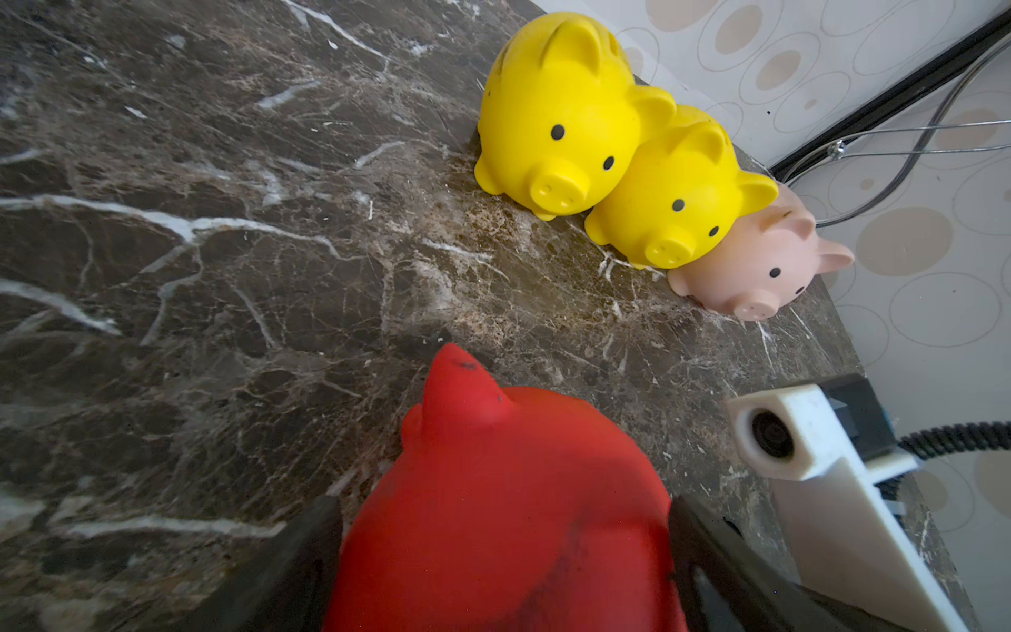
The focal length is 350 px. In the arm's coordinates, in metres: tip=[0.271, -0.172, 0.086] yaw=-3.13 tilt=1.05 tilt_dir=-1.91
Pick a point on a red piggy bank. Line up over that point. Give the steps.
Red piggy bank: pixel (511, 525)
Spot straight below the gripper: (501, 515)
Offset right in the picture: about -0.006 m (measured in the arm's xy plane; from this camera angle, the point appears right of the landing spot)
Offset up in the picture: about -0.002 m
Picture right, in the arm's axes = (cos(yaw), sin(yaw)) = (cos(-3.13), sin(-3.13)) = (-1.000, -0.012)
Picture up, in the arm's axes = (-sin(yaw), cos(yaw)) = (0.012, -1.000)
Move = offset right * picture right + offset up * picture up = -0.006 * (-1.000, -0.012) + (-0.002) * (0.012, -1.000) = (0.006, 0.002) m
Target = tip + move = (0.271, -0.172) + (0.006, 0.002) = (0.277, -0.170) m
Distance to move = sqrt(0.006^2 + 0.002^2) = 0.006 m
Lined up before the move (within 0.02 m)? 0.006 < 0.02, so yes
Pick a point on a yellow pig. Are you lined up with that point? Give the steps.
Yellow pig: pixel (566, 121)
Spot straight below the gripper: (501, 515)
Offset right in the picture: about 0.039 m
Offset up in the picture: about 0.176 m
Picture right, in the arm's axes = (cos(yaw), sin(yaw)) = (cos(-3.13), sin(-3.13)) = (-1.000, -0.012)
Picture up, in the arm's axes = (-sin(yaw), cos(yaw)) = (0.012, -1.000)
Move = offset right * picture right + offset up * picture up = 0.039 * (-1.000, -0.012) + 0.176 * (0.012, -1.000) = (-0.037, -0.176) m
Target = tip + move = (0.271, -0.172) + (-0.037, -0.176) = (0.234, -0.348) m
Distance to move = sqrt((-0.037)^2 + (-0.176)^2) = 0.180 m
Lined up (within 0.02 m)? 0.180 >= 0.02, so no
